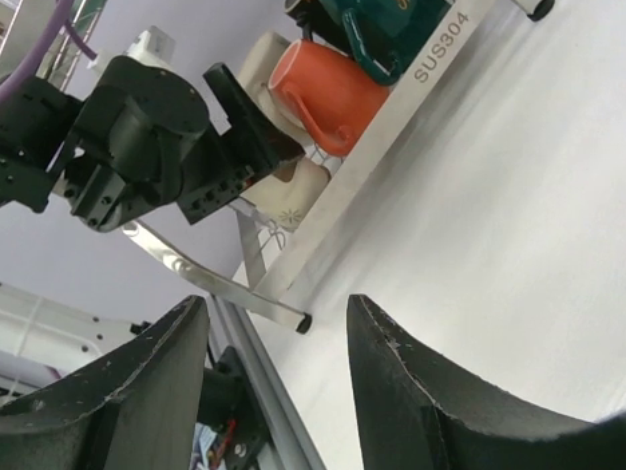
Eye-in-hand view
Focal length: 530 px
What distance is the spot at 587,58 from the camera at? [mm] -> approx. 391 millimetres
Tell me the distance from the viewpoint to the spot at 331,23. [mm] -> approx. 540 millimetres
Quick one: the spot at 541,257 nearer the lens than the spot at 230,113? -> yes
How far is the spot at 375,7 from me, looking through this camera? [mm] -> approx. 466 millimetres
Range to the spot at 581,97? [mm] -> approx. 379 millimetres
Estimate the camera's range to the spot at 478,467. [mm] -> approx. 51 millimetres
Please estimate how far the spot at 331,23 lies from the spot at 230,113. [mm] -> approx. 199 millimetres
